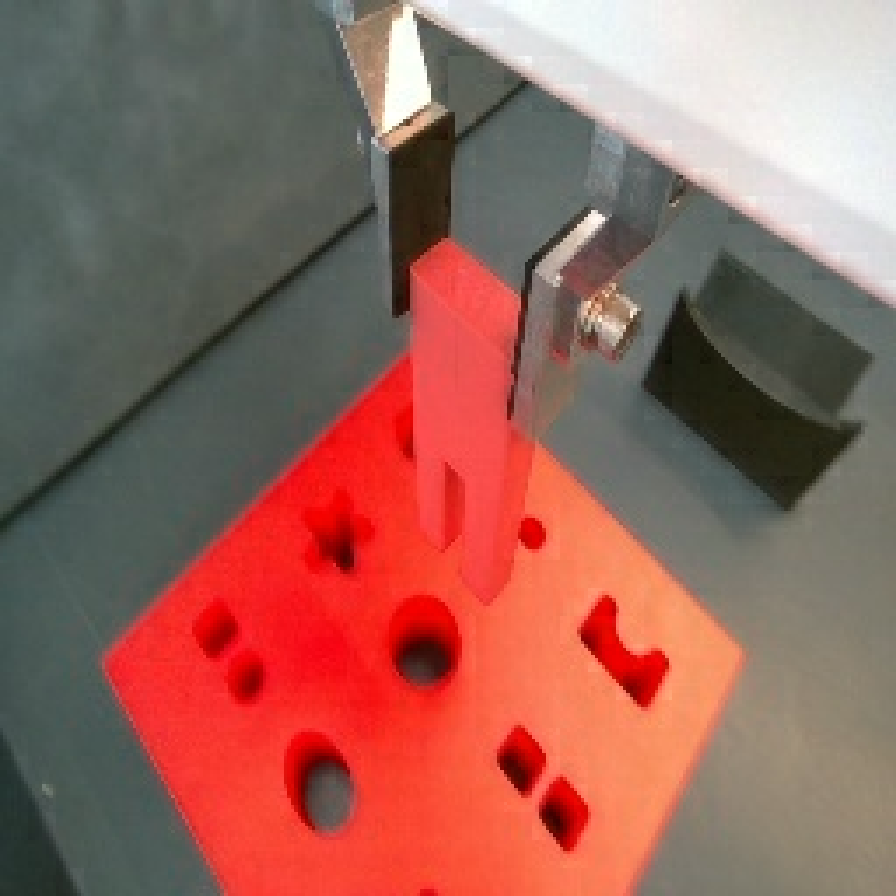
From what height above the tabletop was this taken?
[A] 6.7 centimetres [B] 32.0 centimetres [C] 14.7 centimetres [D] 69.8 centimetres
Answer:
[B] 32.0 centimetres
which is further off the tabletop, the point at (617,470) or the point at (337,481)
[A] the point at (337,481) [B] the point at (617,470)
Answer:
[A] the point at (337,481)
